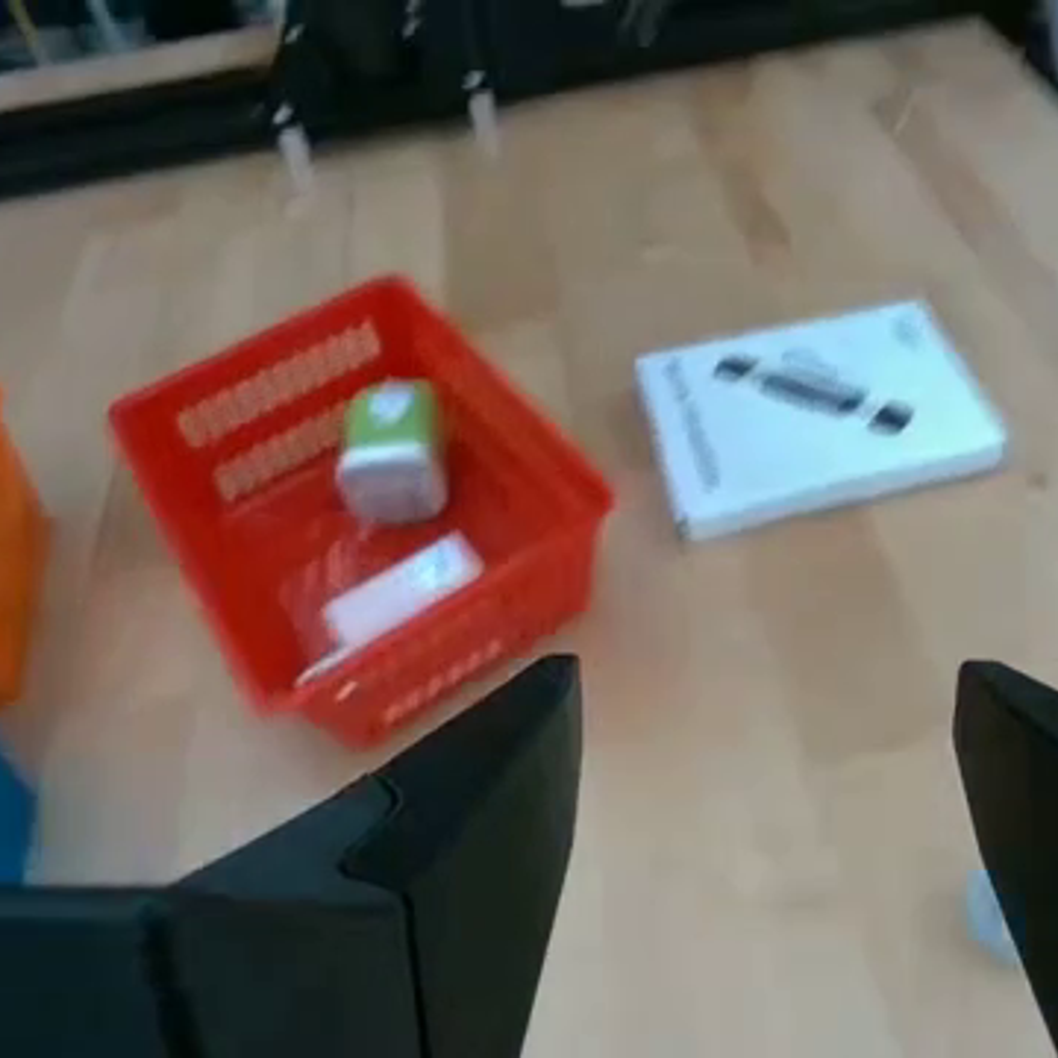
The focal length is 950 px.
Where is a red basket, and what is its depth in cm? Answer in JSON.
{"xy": [227, 430], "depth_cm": 34.5}
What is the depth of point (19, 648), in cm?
32.8
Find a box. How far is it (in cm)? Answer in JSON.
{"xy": [821, 412], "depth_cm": 34.7}
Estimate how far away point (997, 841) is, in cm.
9.3
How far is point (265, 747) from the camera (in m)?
0.297
